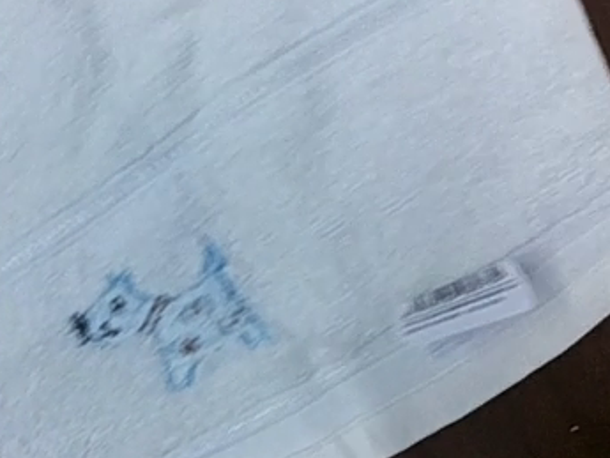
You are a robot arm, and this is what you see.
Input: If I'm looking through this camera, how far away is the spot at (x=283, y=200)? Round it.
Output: 6 in.
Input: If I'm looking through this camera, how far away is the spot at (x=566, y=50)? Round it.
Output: 6 in.
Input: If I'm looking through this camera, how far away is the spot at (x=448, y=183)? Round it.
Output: 6 in.
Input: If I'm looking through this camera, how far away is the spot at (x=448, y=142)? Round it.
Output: 6 in.
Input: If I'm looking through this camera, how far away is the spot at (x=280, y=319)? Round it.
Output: 6 in.
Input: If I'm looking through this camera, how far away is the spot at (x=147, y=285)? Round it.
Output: 6 in.
